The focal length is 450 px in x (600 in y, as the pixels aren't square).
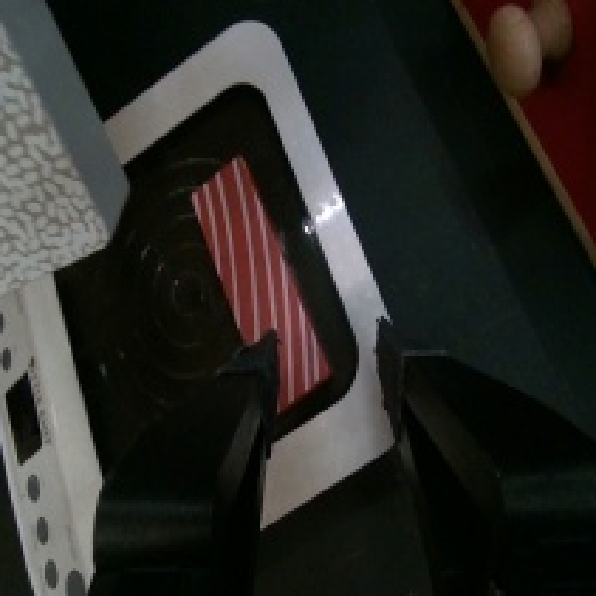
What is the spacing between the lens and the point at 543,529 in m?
0.07

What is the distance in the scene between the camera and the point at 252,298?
16.6 centimetres

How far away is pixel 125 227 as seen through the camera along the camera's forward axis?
8.04 inches

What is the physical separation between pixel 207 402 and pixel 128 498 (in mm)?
28

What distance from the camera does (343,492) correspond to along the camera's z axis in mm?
172

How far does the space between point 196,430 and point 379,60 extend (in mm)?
149

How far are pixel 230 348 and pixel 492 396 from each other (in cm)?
11.4

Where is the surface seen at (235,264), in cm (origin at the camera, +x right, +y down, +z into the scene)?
(-2.4, -1.0, 17.0)

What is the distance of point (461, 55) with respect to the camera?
0.18 m

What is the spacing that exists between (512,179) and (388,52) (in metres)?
0.07

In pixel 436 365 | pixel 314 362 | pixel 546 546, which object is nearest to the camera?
pixel 546 546

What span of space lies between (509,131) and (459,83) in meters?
0.03

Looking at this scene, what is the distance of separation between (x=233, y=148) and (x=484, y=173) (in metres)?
0.10

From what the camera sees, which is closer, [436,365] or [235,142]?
[436,365]

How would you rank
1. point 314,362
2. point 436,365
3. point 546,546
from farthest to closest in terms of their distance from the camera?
point 314,362 > point 436,365 > point 546,546

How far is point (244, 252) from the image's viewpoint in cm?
16.9

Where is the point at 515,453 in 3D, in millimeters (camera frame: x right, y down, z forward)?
(37, 20, 74)

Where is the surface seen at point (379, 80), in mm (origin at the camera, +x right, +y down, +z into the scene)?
(35, -69, 187)

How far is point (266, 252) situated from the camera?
0.548ft

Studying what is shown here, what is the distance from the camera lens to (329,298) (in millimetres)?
172

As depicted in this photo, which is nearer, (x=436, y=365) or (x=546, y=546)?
(x=546, y=546)

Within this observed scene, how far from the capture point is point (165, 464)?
0.255 feet

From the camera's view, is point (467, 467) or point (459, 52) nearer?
point (467, 467)
